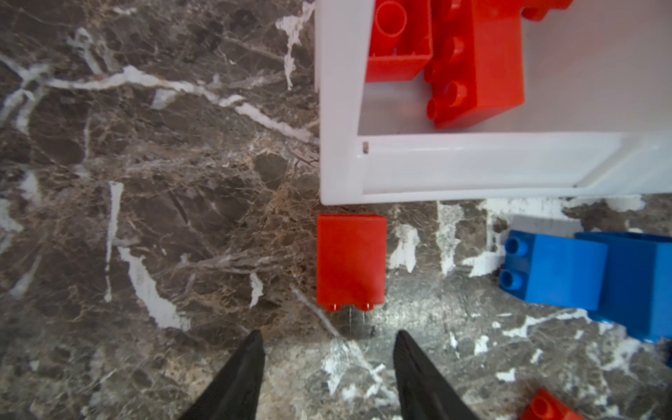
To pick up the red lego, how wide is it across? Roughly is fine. The span of the red lego from edge to edge is 0.03m.
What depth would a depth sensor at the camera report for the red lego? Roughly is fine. The distance from the camera to the red lego is 0.11m.
